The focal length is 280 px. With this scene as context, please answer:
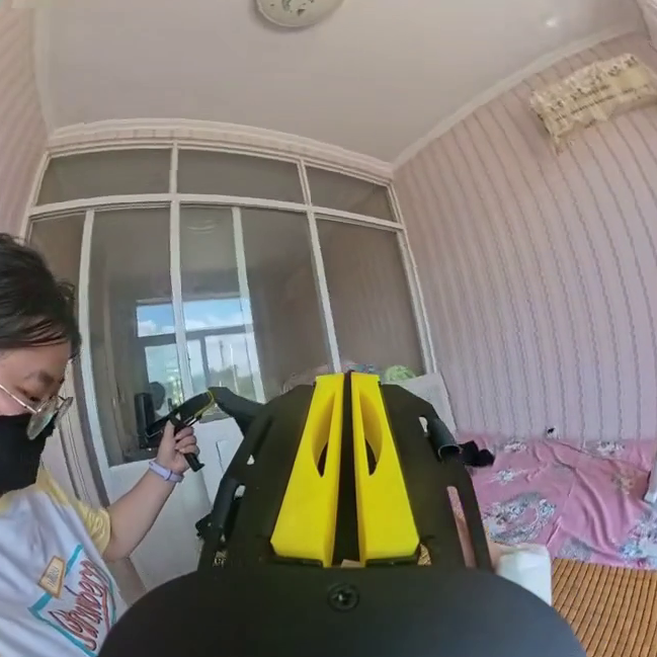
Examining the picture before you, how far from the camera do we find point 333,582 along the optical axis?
39mm

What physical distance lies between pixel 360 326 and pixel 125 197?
1.985 m

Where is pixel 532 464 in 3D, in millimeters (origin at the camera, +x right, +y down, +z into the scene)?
(1216, 761, 1273)

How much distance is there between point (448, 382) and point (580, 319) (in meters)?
1.197

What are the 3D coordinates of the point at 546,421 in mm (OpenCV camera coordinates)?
(1545, 605, 1564)

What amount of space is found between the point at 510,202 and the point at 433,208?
739mm

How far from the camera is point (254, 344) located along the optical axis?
73.30 inches

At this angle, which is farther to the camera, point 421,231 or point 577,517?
point 421,231

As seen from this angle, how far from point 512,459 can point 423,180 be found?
246.0cm

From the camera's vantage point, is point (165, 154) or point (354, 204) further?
point (354, 204)

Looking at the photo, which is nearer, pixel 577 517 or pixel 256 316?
pixel 577 517

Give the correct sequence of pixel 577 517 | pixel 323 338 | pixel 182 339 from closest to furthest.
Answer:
pixel 577 517 → pixel 182 339 → pixel 323 338

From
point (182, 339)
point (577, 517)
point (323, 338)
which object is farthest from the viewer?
point (323, 338)

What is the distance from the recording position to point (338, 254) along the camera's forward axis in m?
2.316

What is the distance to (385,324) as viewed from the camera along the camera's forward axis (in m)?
2.440

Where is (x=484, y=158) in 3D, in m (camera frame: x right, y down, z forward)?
(1.213, -1.425, 1.890)

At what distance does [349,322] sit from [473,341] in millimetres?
1014

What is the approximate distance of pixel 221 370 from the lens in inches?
67.89

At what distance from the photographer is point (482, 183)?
6.366ft

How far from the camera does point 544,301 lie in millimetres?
1609

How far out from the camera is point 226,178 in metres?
1.897

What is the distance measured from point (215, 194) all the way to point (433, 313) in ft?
6.525

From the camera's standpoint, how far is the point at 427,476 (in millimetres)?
66
